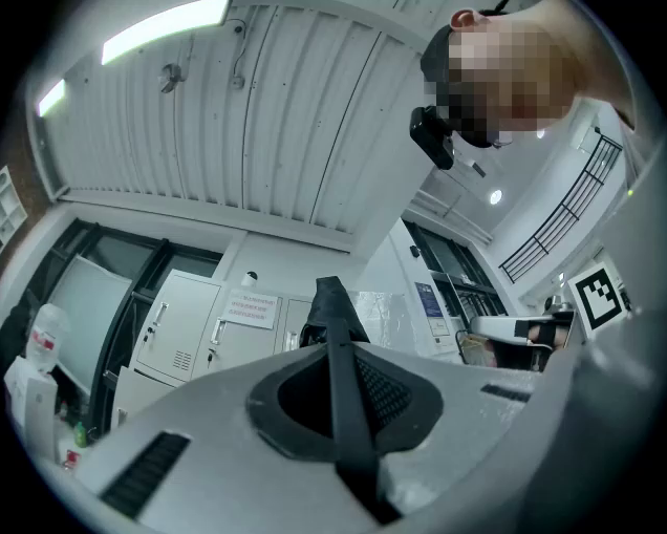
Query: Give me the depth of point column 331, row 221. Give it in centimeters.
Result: I'd estimate 164.1 cm.
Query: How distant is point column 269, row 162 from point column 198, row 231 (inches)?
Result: It's about 38.3 in.
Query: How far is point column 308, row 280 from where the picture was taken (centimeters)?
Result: Point column 308, row 280 sits about 133.3 cm away.
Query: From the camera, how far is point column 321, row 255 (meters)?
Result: Close to 1.562 m.
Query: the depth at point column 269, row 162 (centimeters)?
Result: Around 113.7 cm.
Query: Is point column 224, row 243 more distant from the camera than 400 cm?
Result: No.
